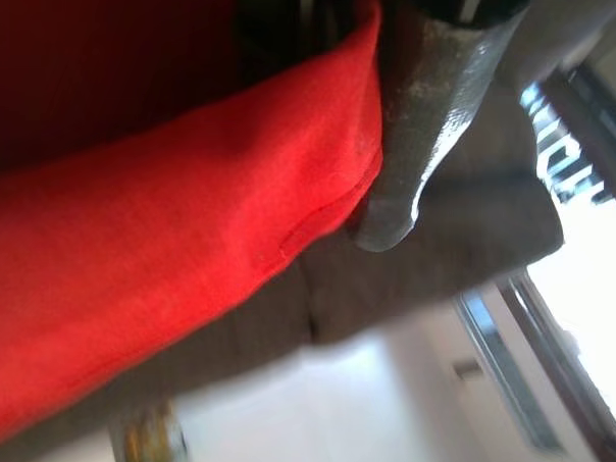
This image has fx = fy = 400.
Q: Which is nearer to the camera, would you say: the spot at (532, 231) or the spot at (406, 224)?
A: The spot at (406, 224).
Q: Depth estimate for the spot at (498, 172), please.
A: 882 millimetres.
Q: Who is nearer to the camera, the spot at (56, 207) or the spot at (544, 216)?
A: The spot at (56, 207).
